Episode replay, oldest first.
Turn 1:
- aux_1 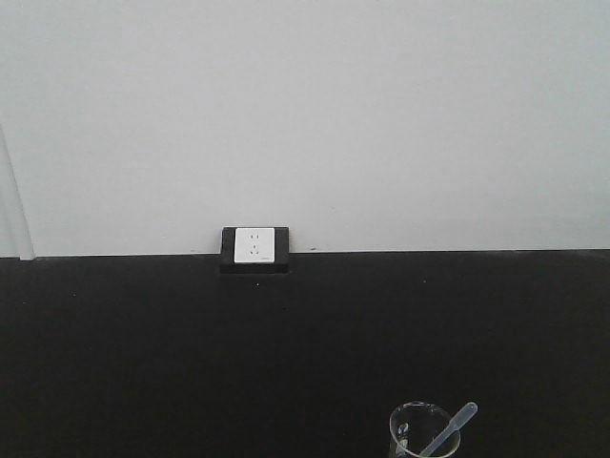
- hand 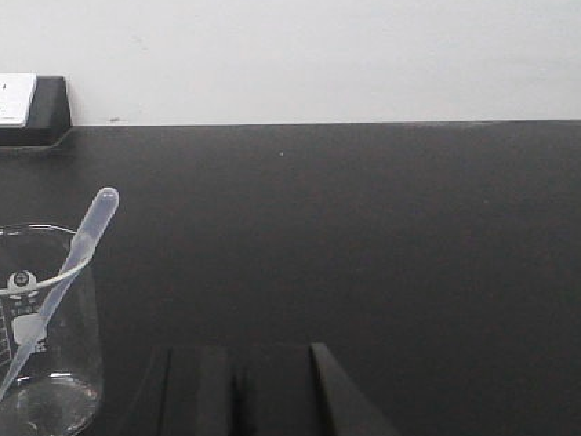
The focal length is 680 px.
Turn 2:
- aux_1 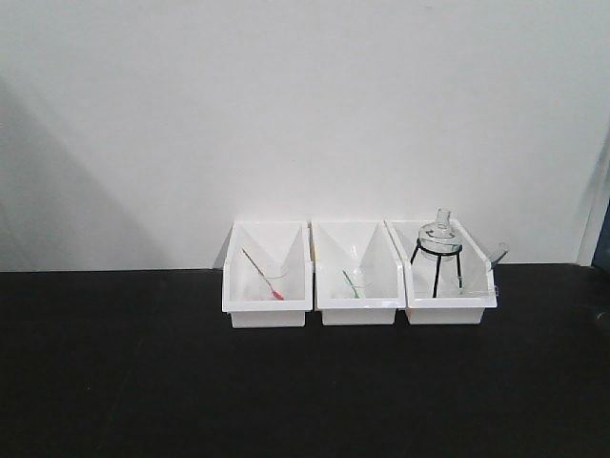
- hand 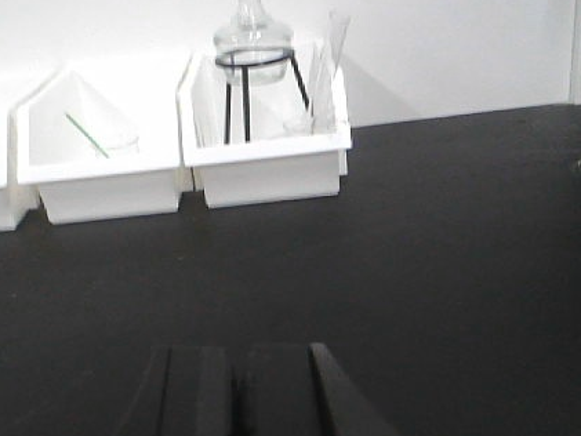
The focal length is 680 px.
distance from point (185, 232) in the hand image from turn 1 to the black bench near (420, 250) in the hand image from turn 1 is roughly 0.194 meters
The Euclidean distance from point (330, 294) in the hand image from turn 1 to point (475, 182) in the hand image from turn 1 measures 0.264 meters.
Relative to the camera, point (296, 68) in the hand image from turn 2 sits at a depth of 0.664 meters.
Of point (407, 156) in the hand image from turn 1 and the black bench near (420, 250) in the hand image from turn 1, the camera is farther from point (407, 156) in the hand image from turn 1.
